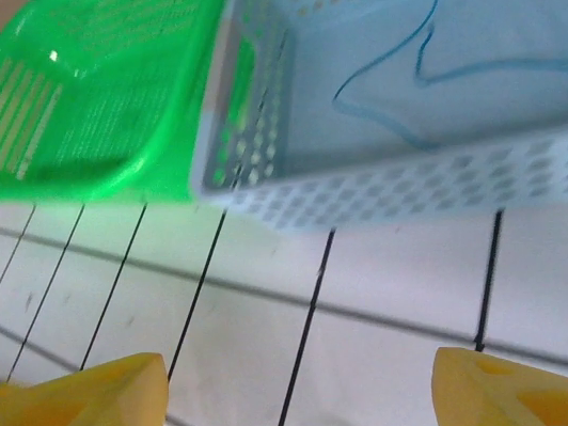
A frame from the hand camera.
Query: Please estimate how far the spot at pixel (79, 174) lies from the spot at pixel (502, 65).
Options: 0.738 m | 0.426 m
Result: 0.426 m
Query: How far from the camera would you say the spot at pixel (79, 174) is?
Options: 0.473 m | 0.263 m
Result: 0.473 m
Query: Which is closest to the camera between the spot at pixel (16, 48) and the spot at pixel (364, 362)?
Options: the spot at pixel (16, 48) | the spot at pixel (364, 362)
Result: the spot at pixel (364, 362)
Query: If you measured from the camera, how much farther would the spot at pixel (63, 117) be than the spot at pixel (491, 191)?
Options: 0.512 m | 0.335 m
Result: 0.335 m
